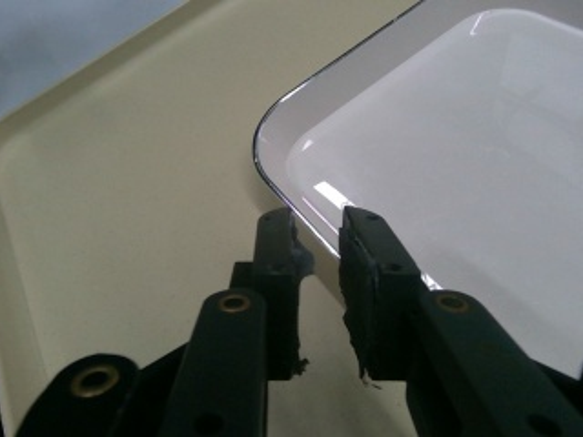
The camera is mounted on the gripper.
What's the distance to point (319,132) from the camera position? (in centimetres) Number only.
17.3
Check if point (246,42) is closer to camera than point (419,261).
no
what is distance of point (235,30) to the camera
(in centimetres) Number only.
22.8
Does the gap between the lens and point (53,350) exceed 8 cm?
yes
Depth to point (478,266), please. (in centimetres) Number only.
12.8
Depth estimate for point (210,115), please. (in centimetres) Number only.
19.6
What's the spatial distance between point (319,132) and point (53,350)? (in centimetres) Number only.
13.8
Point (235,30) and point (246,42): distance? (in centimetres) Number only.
1.7
